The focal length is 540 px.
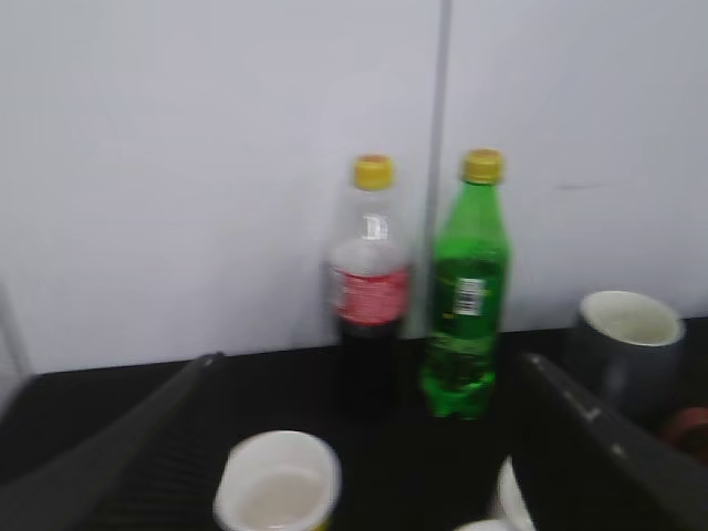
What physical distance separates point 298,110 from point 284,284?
171 millimetres

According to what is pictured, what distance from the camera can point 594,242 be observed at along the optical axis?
1.823 ft

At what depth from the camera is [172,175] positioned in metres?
0.460

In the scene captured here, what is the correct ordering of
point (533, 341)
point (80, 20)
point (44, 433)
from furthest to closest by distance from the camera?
point (533, 341), point (44, 433), point (80, 20)

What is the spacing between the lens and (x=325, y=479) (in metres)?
0.333

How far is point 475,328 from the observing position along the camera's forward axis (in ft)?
1.417

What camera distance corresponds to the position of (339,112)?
45.4cm

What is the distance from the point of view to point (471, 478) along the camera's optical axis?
42.3 cm

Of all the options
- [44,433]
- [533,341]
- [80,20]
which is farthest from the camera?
[533,341]

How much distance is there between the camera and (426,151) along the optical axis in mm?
482

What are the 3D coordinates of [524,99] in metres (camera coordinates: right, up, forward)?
(0.148, 0.128, 0.473)

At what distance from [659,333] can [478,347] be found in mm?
169

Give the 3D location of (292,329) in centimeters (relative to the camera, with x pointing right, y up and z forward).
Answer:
(-6.3, -8.4, 55.6)

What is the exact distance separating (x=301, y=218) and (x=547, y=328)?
30.2cm

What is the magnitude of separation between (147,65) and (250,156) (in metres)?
0.102

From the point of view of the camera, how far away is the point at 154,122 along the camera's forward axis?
438 mm

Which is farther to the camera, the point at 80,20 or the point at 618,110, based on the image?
the point at 618,110

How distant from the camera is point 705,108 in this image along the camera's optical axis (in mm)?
501

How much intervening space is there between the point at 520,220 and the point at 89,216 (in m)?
0.393

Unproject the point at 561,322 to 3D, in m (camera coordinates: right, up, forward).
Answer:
(0.227, -0.082, 0.599)

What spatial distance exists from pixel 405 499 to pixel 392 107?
309 millimetres

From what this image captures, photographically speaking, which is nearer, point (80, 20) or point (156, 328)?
point (80, 20)
